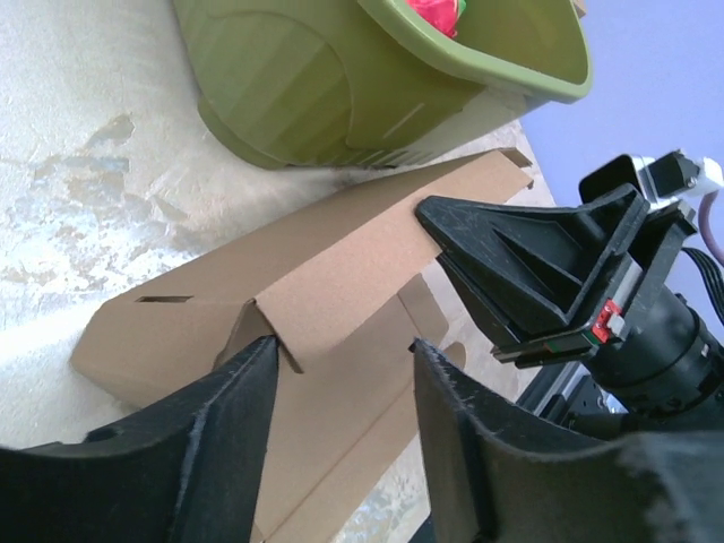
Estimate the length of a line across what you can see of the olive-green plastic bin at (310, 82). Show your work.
Actual size ≈ 26.2 cm
Opposite edges: (199, 84), (589, 84)
Apparent size = 589 - 199 = 390 px
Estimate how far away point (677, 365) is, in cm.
20.3
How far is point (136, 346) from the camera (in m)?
0.175
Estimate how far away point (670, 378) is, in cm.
20.5
